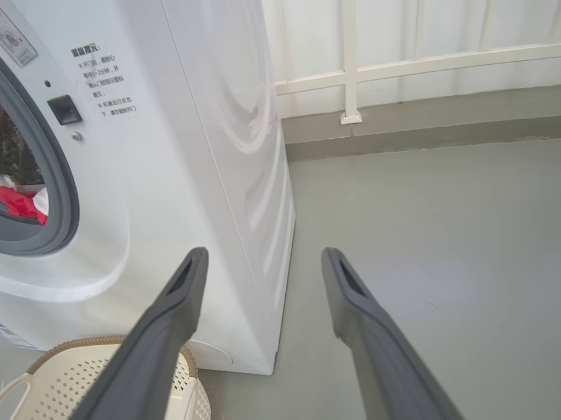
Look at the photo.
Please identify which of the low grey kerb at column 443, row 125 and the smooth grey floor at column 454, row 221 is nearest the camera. The smooth grey floor is the nearer one.
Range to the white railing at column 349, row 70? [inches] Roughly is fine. Close to 38 in.
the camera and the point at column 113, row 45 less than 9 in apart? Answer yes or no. Yes
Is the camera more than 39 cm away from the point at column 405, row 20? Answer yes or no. Yes
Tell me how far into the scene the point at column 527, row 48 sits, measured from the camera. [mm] About 897 mm from the camera.
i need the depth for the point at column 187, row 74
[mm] The camera is 228 mm from the point at column 187, row 74.
